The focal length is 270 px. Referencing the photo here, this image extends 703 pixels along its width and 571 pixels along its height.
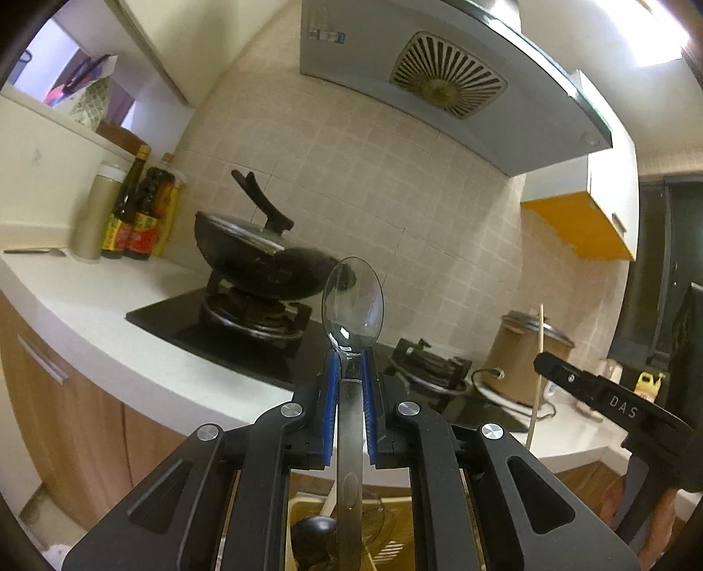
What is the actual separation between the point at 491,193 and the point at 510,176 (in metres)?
0.139

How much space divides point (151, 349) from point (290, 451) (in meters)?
0.277

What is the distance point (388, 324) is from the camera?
0.867 meters

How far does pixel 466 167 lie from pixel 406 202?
0.959ft

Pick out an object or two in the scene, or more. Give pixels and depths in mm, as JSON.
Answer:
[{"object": "spoon", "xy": [353, 303], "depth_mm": 130}]

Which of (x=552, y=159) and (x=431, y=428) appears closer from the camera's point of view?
(x=431, y=428)

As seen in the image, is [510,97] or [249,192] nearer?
[249,192]

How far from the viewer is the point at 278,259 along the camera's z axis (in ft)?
1.216

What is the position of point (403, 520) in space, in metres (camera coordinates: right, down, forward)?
(0.039, 0.173, 0.145)

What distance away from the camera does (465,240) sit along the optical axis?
34.58 inches

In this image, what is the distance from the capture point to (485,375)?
708 mm

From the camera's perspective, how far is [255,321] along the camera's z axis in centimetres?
46.4

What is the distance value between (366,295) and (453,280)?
2.735 ft

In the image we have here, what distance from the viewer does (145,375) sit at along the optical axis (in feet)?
0.644

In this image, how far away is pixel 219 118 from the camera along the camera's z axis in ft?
2.244

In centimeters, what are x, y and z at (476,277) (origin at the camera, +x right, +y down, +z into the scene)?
(45.2, -4.7, 90.4)

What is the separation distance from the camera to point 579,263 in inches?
39.68

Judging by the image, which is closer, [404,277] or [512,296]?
[404,277]
